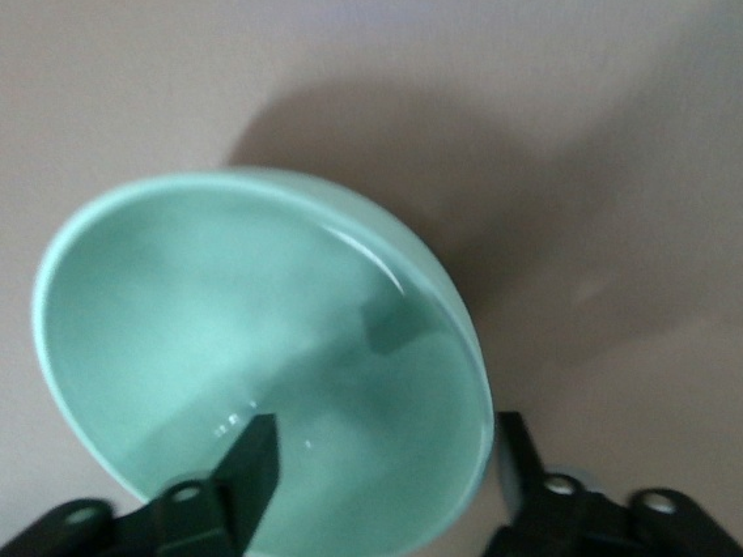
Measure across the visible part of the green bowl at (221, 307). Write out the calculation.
Physical size ≈ 13.1 cm
Edges: (39, 362), (483, 362)
Apparent size = 483 - 39 = 444 px
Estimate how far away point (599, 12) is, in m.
0.138
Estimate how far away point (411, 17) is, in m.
0.145
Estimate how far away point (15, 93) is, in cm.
17.5
